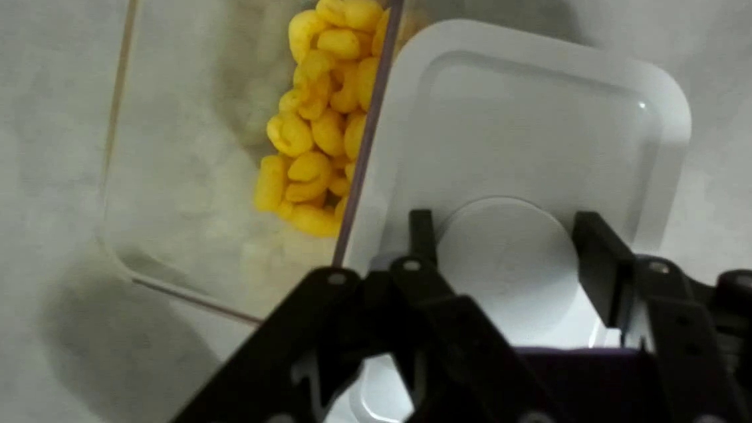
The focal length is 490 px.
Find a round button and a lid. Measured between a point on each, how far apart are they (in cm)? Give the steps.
Round button: pixel (508, 257), depth ≈ 16.5 cm
Lid: pixel (524, 117), depth ≈ 17.2 cm
Gap in the image plane ≈ 4.9 cm
Depth gap = 17.2 − 16.5 = 0.7 cm
Total distance = √(gap in the image plane² + depth gap²) = √(4.9² + 0.7²) = 4.9 cm
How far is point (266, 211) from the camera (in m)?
0.32
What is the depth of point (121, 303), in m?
0.38
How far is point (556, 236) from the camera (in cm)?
16.6
